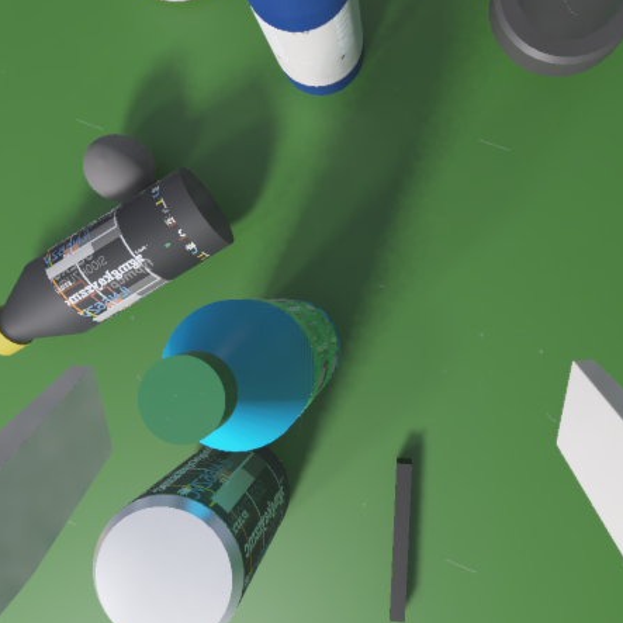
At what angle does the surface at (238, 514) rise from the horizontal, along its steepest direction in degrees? roughly 90°
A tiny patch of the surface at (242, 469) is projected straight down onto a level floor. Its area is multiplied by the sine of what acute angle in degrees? roughly 0°
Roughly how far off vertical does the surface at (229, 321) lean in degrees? roughly 30°
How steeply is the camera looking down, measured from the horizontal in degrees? roughly 80°
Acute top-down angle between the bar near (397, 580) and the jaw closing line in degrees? roughly 87°
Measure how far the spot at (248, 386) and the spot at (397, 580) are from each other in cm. roughly 21 centimetres
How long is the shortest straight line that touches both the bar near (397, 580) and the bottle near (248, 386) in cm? roughly 7 centimetres
